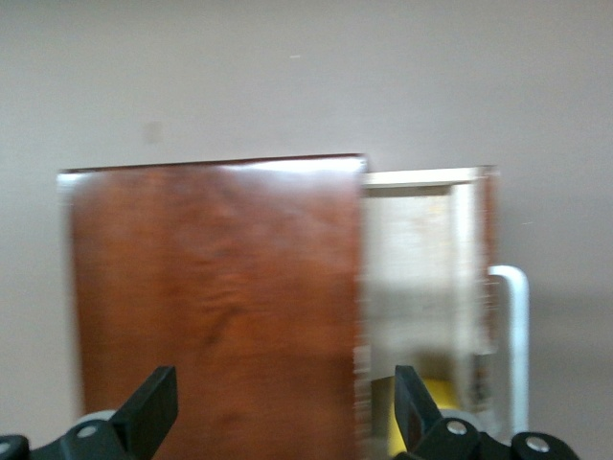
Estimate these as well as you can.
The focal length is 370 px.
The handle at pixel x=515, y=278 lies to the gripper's right.
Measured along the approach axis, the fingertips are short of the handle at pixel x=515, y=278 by 14.8 cm.
